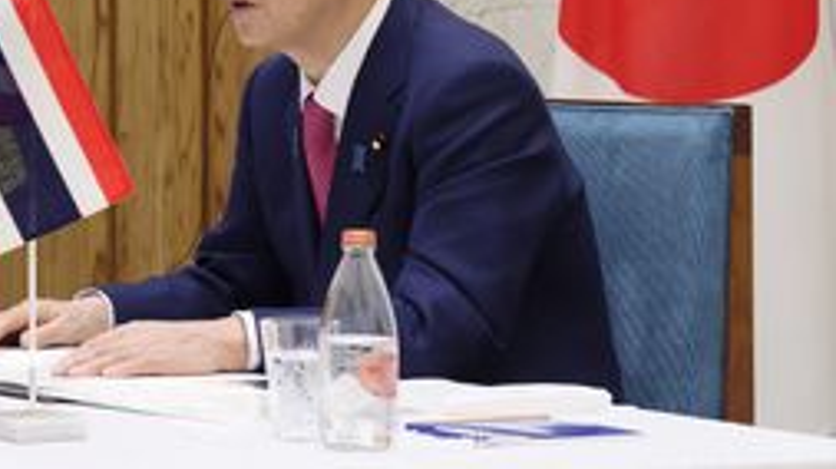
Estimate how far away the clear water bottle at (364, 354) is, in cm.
344.9
